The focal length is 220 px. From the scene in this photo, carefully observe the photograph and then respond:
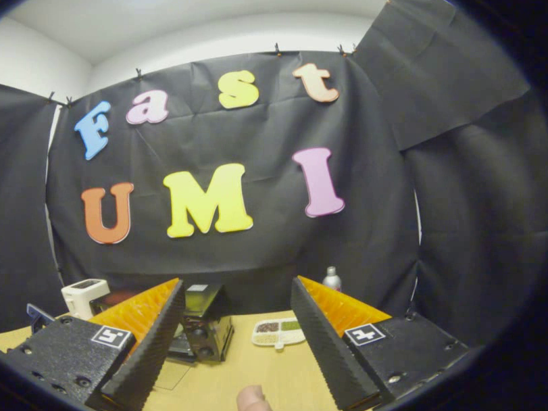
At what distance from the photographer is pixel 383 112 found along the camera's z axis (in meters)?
0.93

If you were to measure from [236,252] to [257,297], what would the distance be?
237mm

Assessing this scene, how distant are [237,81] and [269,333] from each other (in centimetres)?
123.3

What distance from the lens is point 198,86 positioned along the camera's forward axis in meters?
0.93

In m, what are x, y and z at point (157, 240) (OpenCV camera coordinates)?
(-0.492, 0.177, 0.833)

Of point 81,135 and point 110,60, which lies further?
point 110,60

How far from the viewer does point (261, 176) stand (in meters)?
0.90

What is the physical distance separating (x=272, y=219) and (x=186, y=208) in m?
0.36

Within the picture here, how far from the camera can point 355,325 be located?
8.4 cm

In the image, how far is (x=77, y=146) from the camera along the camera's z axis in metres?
0.81

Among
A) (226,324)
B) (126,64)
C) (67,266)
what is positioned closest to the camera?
(226,324)

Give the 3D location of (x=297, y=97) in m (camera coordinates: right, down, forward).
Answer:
(0.137, -0.586, 0.934)

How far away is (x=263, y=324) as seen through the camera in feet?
2.00

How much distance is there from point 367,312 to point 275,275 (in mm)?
793

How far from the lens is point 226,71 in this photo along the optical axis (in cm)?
95.4

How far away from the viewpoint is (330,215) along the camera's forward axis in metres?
0.88

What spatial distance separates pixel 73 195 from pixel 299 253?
3.899ft

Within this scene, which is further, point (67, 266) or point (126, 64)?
point (126, 64)

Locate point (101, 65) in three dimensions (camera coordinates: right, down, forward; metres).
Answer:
(-1.698, -1.689, 1.247)

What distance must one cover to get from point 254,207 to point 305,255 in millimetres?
303

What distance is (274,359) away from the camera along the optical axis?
16.71 inches

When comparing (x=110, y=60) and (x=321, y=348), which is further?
(x=110, y=60)

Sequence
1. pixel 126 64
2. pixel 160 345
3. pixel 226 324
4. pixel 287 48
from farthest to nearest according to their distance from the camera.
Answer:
1. pixel 126 64
2. pixel 287 48
3. pixel 226 324
4. pixel 160 345
